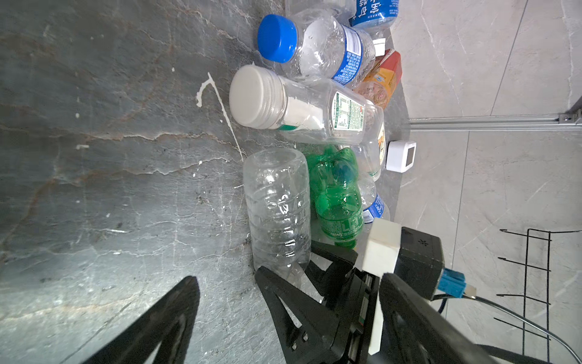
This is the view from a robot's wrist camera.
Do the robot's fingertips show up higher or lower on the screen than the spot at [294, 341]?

higher

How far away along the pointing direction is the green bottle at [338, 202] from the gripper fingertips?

135 mm

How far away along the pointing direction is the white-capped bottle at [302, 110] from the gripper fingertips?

107 mm

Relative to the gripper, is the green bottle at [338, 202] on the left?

no

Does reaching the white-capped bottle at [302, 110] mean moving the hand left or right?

right

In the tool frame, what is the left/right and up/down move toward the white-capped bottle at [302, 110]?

right by 12 mm / up by 56 mm

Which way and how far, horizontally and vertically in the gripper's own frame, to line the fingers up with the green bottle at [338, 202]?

right by 58 mm / down by 47 mm

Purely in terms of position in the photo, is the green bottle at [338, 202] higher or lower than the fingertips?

higher

